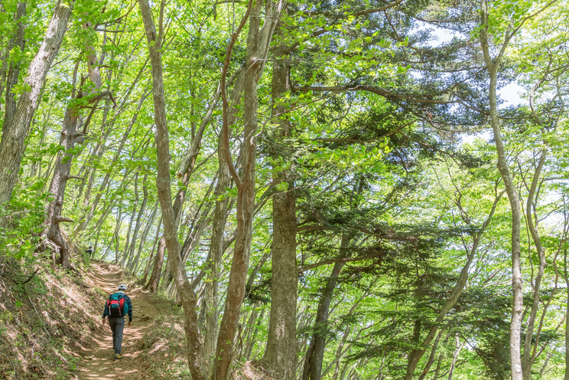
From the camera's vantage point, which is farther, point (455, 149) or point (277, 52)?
point (455, 149)

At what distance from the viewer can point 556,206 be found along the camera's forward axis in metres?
13.1

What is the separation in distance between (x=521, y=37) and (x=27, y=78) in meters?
11.9

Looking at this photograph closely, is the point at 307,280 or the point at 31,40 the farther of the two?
the point at 307,280

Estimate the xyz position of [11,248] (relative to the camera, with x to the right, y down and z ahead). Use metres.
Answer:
(-4.34, 0.93, 5.88)

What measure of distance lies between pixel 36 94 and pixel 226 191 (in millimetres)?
3891

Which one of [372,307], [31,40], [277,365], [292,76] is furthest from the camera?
[372,307]

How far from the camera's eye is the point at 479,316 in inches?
400

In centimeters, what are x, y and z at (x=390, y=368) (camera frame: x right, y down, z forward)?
(316, 537, 1204)

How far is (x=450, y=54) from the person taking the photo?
389 inches

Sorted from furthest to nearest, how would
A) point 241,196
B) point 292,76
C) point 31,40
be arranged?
point 292,76
point 31,40
point 241,196

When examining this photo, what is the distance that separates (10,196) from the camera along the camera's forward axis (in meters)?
5.84

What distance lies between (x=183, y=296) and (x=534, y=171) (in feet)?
37.4

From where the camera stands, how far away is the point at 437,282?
11.0m

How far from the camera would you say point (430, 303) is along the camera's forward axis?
1149 cm

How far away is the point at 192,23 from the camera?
11.0 metres

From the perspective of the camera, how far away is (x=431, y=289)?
11.4 metres

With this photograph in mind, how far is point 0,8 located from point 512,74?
11.0m

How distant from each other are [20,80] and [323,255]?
28.8ft

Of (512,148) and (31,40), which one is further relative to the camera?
(512,148)

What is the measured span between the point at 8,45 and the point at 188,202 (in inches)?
624

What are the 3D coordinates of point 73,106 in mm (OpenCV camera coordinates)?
(-3693, -1467, 6639)

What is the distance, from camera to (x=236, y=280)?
494 cm
